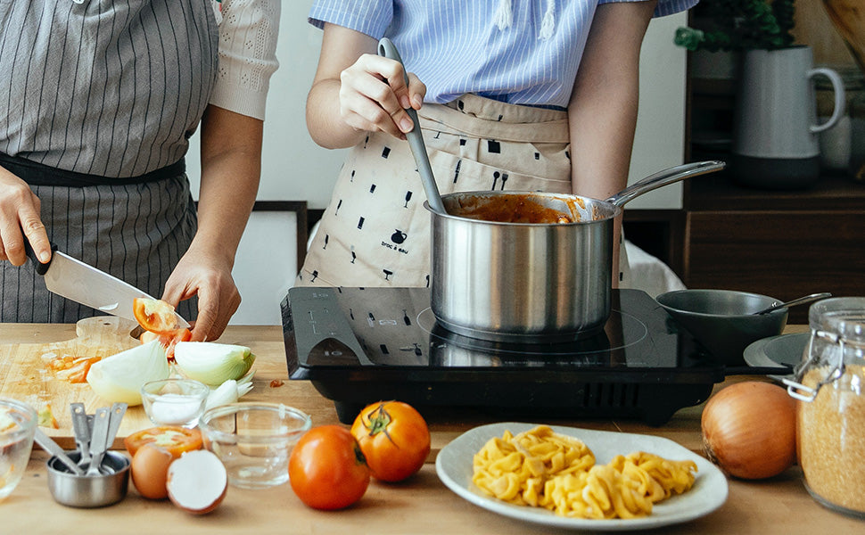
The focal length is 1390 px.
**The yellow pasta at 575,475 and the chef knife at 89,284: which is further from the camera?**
The chef knife

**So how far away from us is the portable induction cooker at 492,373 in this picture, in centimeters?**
111.0 cm

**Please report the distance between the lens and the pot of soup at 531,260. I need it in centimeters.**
112.7 cm

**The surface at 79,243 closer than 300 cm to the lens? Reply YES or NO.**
YES

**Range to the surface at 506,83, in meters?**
1.517 m

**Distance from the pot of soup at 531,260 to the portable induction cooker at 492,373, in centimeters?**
9.7 cm

